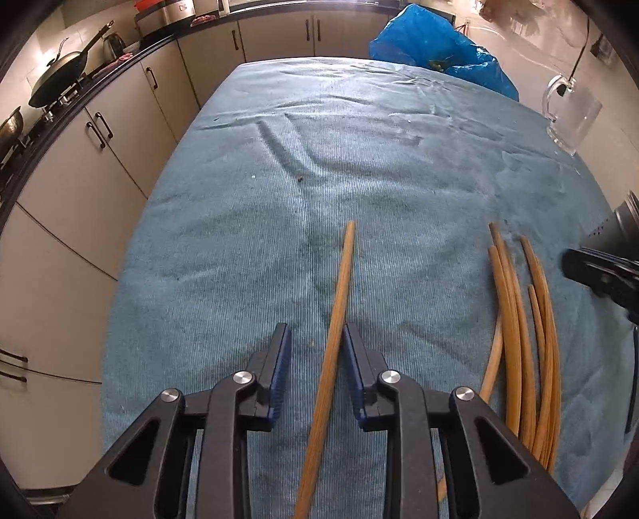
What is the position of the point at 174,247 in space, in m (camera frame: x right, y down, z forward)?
(-0.100, -0.014, 0.151)

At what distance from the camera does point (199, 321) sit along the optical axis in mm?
130

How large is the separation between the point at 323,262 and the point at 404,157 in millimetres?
124

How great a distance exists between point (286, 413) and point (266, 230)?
0.363 ft

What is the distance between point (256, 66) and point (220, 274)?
0.367 m

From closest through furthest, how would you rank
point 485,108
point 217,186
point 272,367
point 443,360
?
point 272,367, point 443,360, point 217,186, point 485,108

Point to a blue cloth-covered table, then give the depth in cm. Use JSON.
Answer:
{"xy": [359, 168], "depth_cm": 18.0}

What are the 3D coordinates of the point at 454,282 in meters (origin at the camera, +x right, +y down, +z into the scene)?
(0.088, 0.009, 0.140)

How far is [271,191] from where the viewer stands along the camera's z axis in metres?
0.170

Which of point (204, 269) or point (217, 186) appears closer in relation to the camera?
point (204, 269)

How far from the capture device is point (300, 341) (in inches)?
4.99

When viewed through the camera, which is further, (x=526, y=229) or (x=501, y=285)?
(x=526, y=229)

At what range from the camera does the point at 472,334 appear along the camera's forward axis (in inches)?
4.93

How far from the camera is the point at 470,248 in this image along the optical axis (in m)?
0.150

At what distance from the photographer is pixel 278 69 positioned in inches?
11.03

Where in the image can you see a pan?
(60, 83)

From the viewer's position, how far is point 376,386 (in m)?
0.078

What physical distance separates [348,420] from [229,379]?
0.069 meters

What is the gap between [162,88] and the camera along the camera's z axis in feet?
2.500
